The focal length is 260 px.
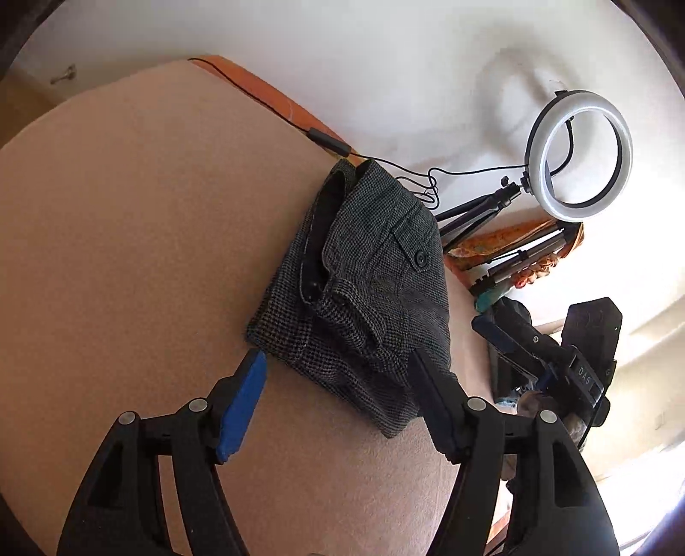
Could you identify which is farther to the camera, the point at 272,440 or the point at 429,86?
the point at 429,86

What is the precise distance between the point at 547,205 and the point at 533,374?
0.323 metres

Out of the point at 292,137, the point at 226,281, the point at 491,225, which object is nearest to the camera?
the point at 226,281

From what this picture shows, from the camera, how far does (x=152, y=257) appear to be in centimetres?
12.9

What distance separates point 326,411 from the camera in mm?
175

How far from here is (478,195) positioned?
43.0 cm

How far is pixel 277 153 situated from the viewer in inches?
10.07

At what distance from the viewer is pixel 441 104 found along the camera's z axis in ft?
1.046

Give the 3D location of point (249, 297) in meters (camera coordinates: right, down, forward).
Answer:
(-0.059, 0.009, 0.171)

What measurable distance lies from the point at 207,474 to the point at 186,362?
9.2 cm

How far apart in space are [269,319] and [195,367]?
5.1 centimetres

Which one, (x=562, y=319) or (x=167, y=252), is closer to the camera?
(x=167, y=252)

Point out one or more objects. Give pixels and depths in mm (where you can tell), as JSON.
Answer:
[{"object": "pink table cover", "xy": [129, 235], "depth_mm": 121}, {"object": "ring light", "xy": [578, 154]}, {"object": "grey checked pants", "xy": [364, 291]}]

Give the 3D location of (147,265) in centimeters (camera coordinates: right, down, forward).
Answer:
(-11.2, -1.1, 12.5)

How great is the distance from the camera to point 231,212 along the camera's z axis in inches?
7.34

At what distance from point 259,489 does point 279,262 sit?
163mm

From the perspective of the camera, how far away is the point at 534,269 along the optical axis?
427 mm

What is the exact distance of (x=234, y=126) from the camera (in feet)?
0.741
